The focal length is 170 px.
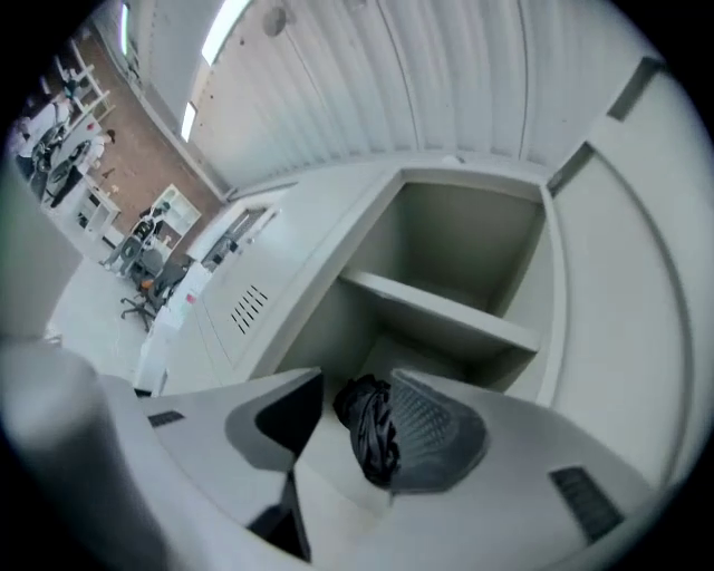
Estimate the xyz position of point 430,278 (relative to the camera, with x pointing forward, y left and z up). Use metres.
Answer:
(0.488, -0.215, 0.024)

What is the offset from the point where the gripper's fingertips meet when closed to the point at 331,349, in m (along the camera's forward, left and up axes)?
(0.193, 0.043, -0.065)

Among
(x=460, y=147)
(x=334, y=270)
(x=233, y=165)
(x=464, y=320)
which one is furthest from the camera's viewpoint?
(x=233, y=165)

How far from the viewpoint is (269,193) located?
2157 millimetres

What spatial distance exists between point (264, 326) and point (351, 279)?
133 mm

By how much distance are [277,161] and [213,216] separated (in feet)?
9.092

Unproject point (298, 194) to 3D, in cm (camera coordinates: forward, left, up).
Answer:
(37.2, 14.9, 22.5)

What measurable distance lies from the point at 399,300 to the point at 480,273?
29.5 cm

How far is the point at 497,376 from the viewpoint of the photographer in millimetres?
204

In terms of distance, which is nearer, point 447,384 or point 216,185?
point 447,384

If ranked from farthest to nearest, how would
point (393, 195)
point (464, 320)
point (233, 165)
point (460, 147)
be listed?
point (233, 165), point (460, 147), point (393, 195), point (464, 320)

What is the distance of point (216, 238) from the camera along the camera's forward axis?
279.7 cm

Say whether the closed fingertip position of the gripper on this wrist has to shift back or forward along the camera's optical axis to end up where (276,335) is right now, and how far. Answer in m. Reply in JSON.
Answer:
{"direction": "forward", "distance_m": 0.073}

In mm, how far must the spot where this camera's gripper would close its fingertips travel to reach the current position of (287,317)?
112

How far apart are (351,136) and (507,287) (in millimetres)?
1655

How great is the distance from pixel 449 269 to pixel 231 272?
1.683ft

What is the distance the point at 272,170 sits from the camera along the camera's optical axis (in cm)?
210.9

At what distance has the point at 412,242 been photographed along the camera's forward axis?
1.351 ft

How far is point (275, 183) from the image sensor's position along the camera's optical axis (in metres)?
2.039

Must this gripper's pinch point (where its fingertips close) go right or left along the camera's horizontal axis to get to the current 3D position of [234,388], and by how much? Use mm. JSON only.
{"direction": "left", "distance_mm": 50}

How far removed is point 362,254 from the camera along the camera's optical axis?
29.1 centimetres

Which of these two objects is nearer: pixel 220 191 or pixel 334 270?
pixel 334 270

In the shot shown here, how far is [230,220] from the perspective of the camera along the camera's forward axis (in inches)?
114.19

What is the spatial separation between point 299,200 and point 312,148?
1775 millimetres

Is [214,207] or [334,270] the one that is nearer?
[334,270]

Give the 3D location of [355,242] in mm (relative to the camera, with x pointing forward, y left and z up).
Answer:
(237, 5, 63)

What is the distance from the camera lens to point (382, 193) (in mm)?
257
